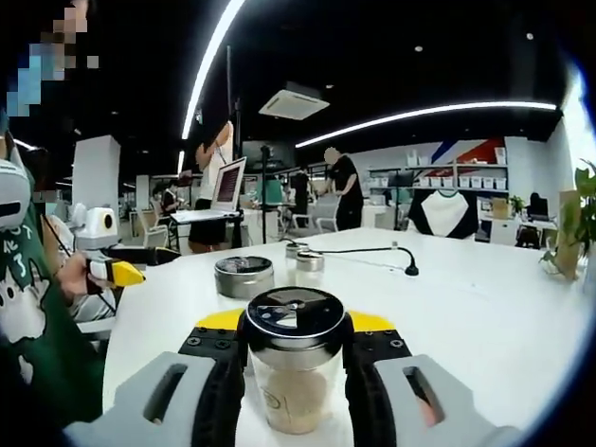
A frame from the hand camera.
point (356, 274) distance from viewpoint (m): 0.5
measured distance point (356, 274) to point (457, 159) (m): 5.1
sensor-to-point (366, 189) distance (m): 5.2
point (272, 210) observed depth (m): 2.3
